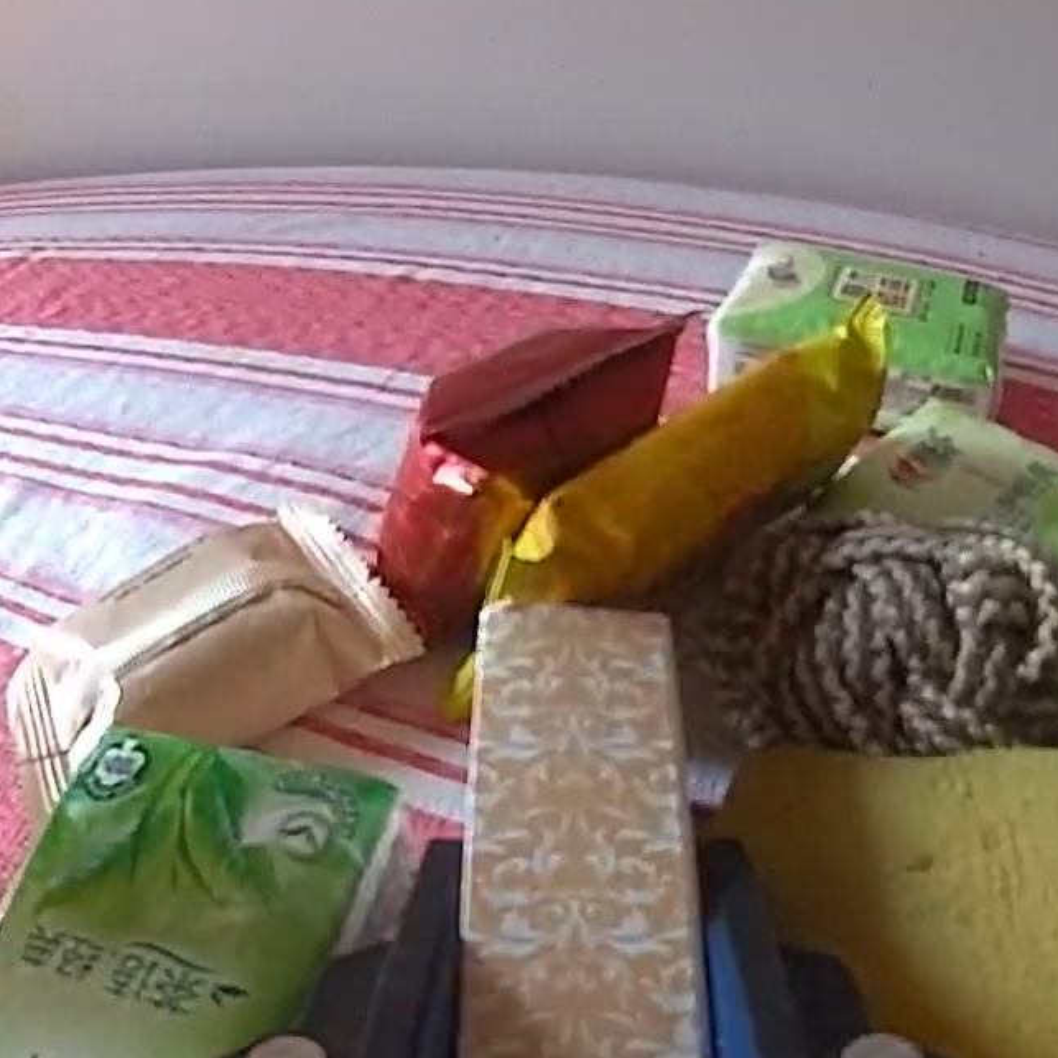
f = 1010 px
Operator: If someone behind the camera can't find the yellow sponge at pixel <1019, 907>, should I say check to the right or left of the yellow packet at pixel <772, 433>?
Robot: right
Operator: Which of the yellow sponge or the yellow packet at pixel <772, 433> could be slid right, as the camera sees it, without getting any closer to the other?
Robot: the yellow sponge
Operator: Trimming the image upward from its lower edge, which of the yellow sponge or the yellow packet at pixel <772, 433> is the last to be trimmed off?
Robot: the yellow packet
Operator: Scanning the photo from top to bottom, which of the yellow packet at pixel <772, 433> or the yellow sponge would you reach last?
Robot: the yellow sponge
